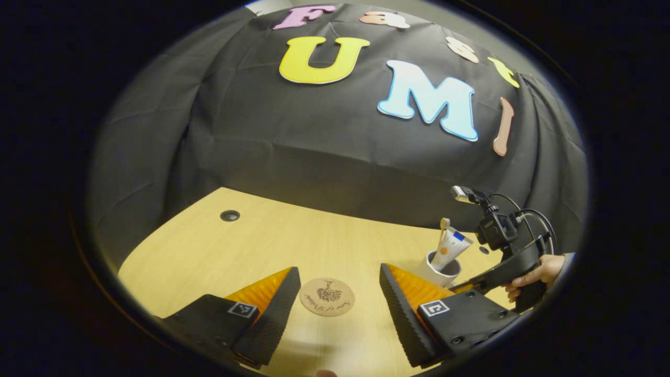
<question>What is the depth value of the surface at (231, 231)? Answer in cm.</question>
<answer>Around 35.4 centimetres.</answer>
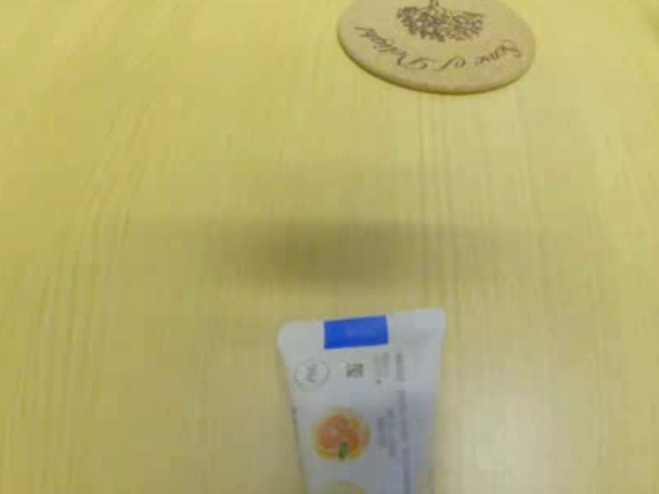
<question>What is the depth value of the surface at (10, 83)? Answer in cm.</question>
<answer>Around 22.5 centimetres.</answer>
